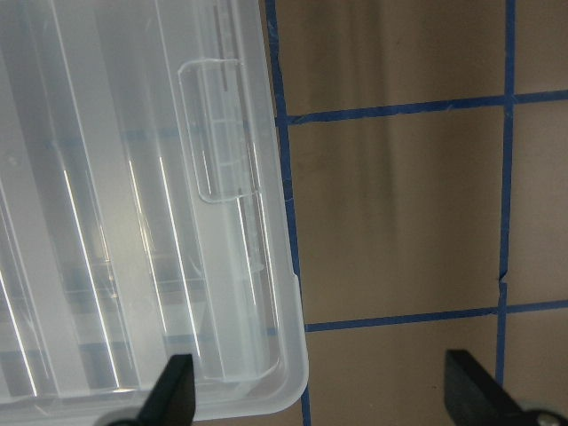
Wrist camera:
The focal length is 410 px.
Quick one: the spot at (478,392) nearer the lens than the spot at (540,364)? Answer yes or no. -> Yes
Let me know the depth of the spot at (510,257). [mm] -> About 467 mm
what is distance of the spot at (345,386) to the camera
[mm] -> About 503 mm
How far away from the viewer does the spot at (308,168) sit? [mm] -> About 440 mm
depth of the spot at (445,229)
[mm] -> About 458 mm
